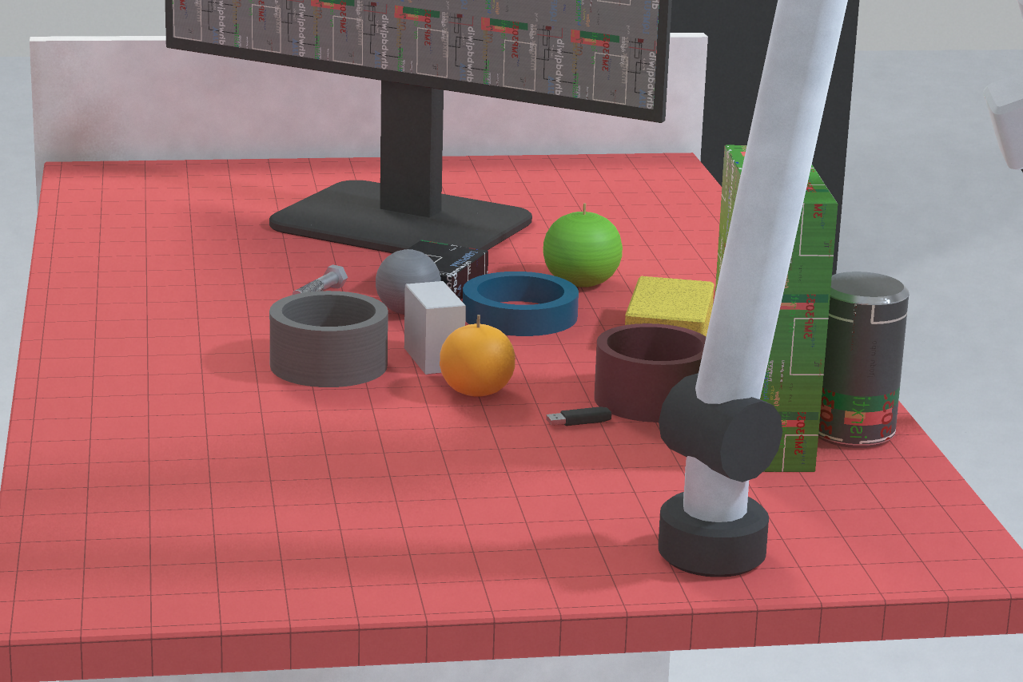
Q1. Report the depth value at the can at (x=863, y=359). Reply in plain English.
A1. It's 1.68 metres away.

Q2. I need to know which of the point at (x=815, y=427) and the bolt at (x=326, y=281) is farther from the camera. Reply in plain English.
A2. The bolt at (x=326, y=281) is the farther one.

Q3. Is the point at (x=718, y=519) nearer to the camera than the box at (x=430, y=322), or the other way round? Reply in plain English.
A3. The point at (x=718, y=519) is in front.

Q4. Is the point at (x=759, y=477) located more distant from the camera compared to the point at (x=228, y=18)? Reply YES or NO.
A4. NO.

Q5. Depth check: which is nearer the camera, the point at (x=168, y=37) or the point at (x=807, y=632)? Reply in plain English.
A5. That would be the point at (x=807, y=632).

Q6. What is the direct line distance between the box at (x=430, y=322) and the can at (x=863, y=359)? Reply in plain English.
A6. Best guess: 0.35 metres.

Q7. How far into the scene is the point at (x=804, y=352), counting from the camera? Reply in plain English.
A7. That's 1.63 metres.

